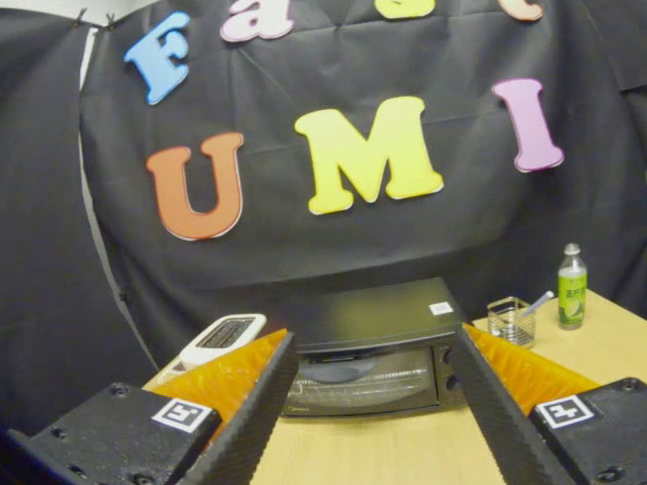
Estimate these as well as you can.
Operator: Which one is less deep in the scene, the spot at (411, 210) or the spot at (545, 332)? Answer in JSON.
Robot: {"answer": "spot at (545, 332)"}
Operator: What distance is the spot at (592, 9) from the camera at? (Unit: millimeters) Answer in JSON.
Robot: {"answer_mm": 546}
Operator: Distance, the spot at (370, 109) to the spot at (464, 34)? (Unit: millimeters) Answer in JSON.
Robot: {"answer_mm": 433}
